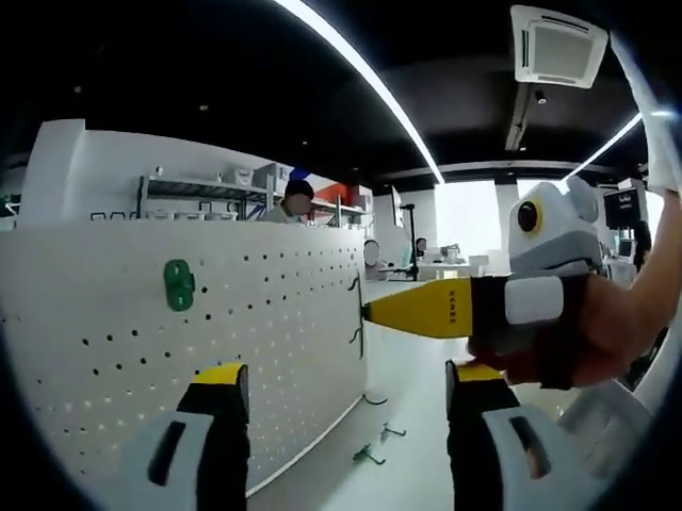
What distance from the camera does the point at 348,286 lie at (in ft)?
1.311

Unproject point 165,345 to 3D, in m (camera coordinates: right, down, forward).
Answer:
(-0.153, 0.073, 0.137)

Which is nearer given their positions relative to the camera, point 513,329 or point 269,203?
point 513,329

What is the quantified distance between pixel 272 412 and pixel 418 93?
328.9cm

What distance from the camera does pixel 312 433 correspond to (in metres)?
0.298

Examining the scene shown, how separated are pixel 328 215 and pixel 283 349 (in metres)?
4.026

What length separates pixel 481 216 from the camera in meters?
4.704

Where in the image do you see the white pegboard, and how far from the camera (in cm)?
[161, 330], 13.6 cm

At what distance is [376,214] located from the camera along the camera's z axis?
5.529 meters

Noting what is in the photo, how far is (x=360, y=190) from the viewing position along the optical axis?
15.827 feet

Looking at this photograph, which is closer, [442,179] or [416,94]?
[416,94]

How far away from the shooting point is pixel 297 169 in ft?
12.495

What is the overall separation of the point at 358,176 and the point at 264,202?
2456mm

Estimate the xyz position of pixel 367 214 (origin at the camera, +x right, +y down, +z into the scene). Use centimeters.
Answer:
(45.6, -94.0, 456.8)

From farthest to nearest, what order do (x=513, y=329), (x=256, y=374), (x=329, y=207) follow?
(x=329, y=207), (x=256, y=374), (x=513, y=329)

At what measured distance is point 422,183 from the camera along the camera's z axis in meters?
5.173

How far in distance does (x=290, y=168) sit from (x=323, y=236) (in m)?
3.821

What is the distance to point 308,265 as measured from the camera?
1.001 ft
